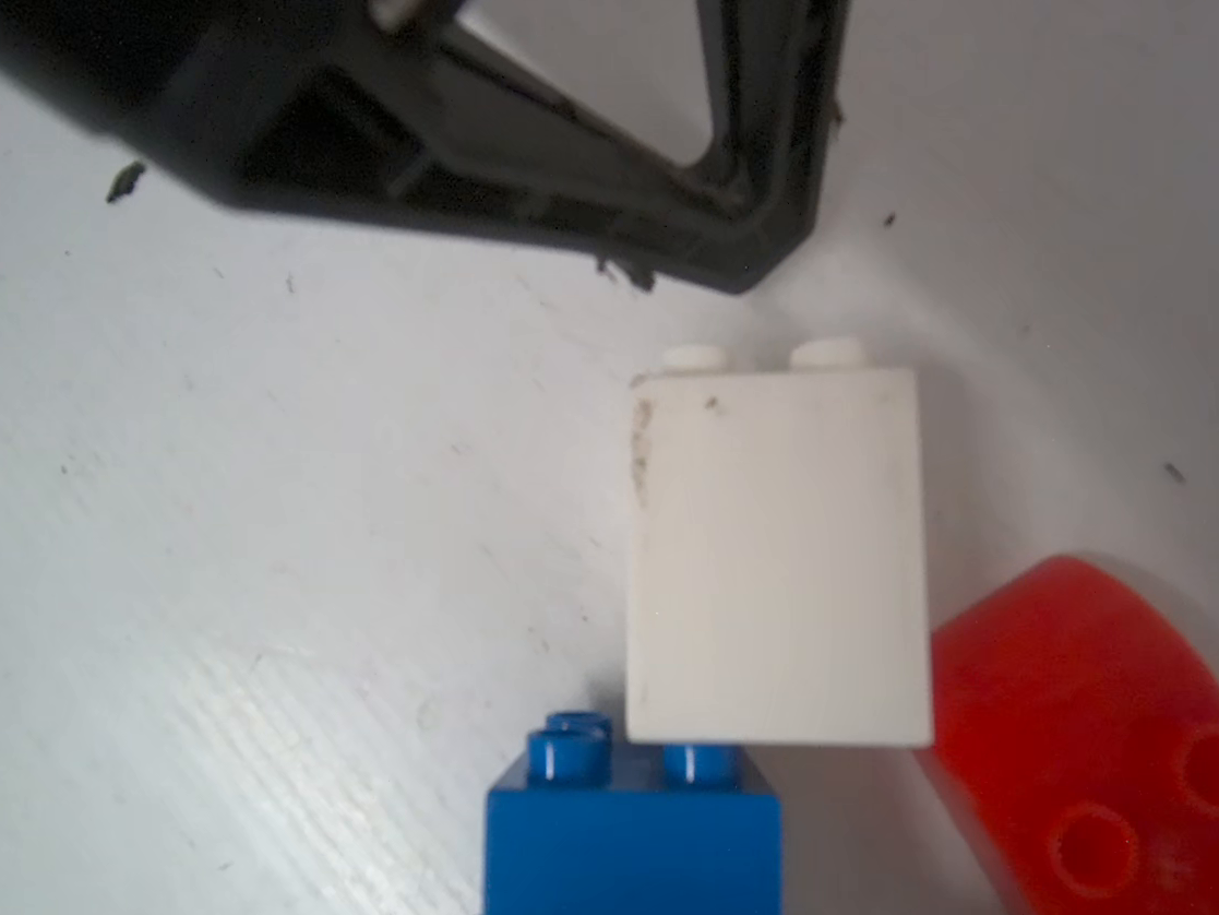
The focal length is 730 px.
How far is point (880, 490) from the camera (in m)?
0.086
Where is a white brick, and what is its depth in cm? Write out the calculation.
Location: (779, 551)
Opposite edges: (629, 543), (927, 543)
Size in the image = 927 − 629 = 298 px
True size ≈ 3.4 cm
Depth = focal length × true size / size in the image = 730 × 3.4 / 298 = 8.3 cm
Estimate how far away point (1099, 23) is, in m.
0.114
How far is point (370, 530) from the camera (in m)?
0.116
